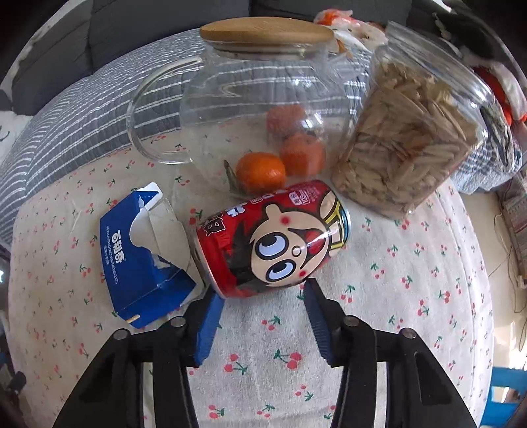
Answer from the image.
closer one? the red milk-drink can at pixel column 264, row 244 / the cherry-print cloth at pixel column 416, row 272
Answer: The red milk-drink can is in front.
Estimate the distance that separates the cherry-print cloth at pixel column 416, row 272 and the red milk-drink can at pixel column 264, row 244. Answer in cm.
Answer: approx 14.4 cm
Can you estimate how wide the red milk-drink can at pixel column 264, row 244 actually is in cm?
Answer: I'd put it at 5.3 cm.
